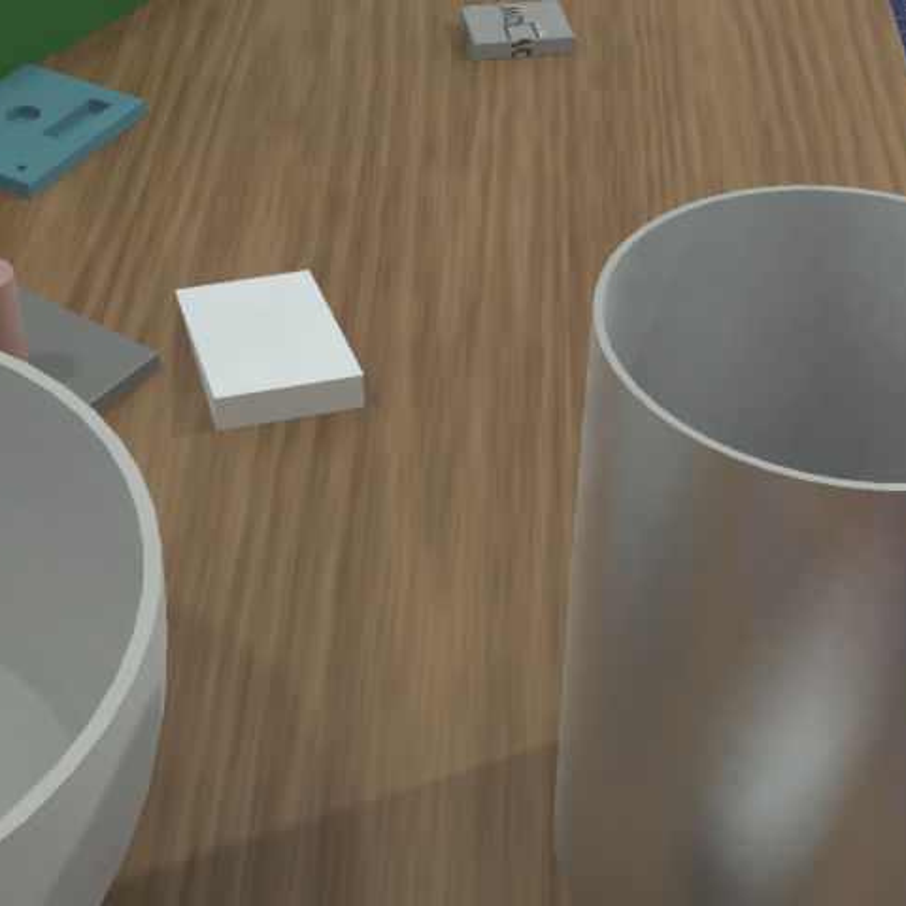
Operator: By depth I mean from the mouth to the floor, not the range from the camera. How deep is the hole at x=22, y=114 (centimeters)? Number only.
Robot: 0.6
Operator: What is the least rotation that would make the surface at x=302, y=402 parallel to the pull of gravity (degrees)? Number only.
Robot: 0
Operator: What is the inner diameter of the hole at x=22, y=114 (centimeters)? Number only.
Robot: 1.6
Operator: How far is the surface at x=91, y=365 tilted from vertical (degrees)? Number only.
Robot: 90
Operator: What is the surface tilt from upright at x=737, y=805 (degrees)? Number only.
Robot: 1
